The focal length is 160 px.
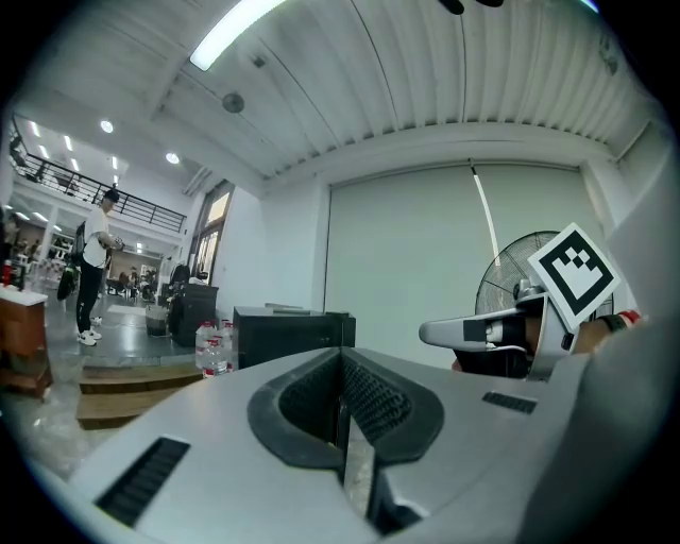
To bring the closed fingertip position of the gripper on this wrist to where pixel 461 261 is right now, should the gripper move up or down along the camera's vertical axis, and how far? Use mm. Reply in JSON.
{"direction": "up", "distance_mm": 126}

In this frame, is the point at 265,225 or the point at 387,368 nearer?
the point at 387,368

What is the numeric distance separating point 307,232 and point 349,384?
78.14 inches

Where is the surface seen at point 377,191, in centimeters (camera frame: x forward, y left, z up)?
(190.9, -49.0, 99.1)

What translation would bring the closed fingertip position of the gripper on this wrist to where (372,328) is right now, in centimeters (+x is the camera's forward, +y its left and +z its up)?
(151.6, -34.2, -57.8)

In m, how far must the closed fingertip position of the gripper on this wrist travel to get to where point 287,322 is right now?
0.49

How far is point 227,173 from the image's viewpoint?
194.0cm

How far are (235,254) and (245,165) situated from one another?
1.55 metres

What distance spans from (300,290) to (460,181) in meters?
2.29

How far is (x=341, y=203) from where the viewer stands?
2.11 m

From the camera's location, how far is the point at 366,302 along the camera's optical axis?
171.2cm

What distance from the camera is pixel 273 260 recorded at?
212.5 cm

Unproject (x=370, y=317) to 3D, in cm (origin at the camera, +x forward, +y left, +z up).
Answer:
(166.1, -33.0, -51.2)

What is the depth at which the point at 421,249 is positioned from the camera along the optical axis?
5.118ft

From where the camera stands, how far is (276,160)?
214.5 cm

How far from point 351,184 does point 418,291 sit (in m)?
1.66

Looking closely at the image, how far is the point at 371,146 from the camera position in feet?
5.59

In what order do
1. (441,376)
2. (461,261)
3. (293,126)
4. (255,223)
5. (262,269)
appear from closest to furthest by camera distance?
(441,376), (461,261), (293,126), (262,269), (255,223)

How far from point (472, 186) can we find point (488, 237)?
0.64m

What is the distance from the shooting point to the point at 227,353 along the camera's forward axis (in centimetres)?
138.8

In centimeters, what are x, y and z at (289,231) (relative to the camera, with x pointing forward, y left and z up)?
(210.7, 67.7, 52.2)

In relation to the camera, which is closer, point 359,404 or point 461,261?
point 359,404

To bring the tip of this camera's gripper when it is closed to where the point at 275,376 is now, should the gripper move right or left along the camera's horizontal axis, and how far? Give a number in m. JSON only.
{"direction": "left", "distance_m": 0.041}

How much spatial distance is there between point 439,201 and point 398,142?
0.84 metres

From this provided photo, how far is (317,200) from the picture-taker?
79.10 inches

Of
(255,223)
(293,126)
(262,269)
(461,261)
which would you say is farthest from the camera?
(255,223)

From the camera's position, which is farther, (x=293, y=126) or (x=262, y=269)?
(x=262, y=269)
